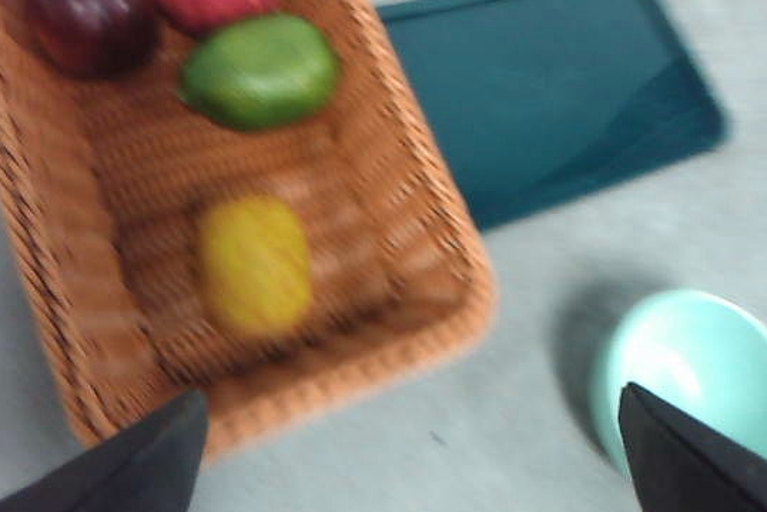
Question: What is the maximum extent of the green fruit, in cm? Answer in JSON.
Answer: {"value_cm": 8.3}

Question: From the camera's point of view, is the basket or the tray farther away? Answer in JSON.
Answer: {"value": "tray"}

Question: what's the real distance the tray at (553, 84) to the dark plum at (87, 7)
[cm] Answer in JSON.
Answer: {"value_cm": 28.8}

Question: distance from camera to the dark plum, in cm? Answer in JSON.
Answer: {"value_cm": 30.6}

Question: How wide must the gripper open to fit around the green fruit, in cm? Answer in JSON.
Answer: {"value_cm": 5.5}

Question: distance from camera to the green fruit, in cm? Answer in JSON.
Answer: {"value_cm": 32.8}

